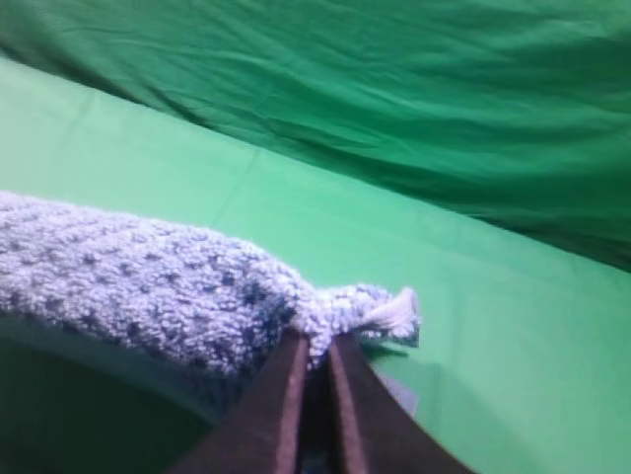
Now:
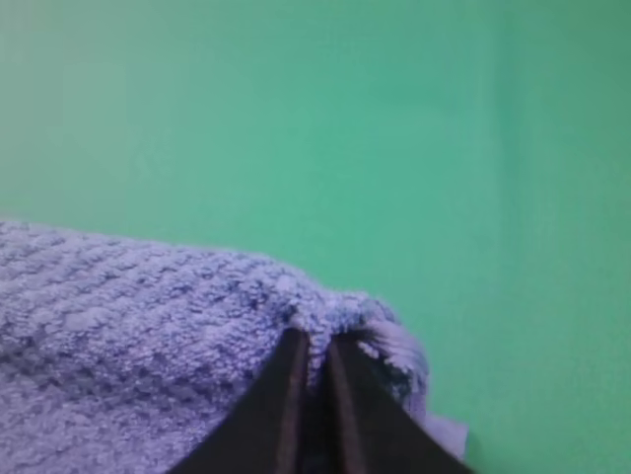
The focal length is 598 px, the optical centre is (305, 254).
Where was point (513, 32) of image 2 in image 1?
[460, 327]
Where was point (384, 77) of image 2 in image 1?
[384, 346]
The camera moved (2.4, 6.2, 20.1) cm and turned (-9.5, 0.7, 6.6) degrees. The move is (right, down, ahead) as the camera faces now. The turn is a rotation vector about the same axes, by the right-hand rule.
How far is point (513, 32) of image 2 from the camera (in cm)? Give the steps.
In image 1: (460, 327)
Lens distortion: small
With the camera's turn undone = (460, 327) rotated by (9.5, -0.7, -6.6) degrees = (453, 210)
Disparity in y = 210 - 32 = 178 px
Pixels from centre = 210 - 254 = -44 px
Depth = (focal length · move down - pixels from centre · move ahead) / disparity = (598 · 6.2 - (-44) · 20.1) / 178 = (3707.6 - (-884.4)) / 178 = 4592 / 178 = 25.8 cm
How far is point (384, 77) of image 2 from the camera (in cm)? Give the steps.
In image 1: (384, 346)
Lens distortion: small
With the camera's turn undone = (384, 346) rotated by (9.5, -0.7, -6.6) degrees = (380, 237)
Disparity in y = 237 - 77 = 160 px
Pixels from centre = 237 - 254 = -17 px
Depth = (focal length · move down - pixels from centre · move ahead) / disparity = (598 · 6.2 - (-17) · 20.1) / 160 = (3707.6 - (-341.7)) / 160 = 4049.3 / 160 = 25.3 cm
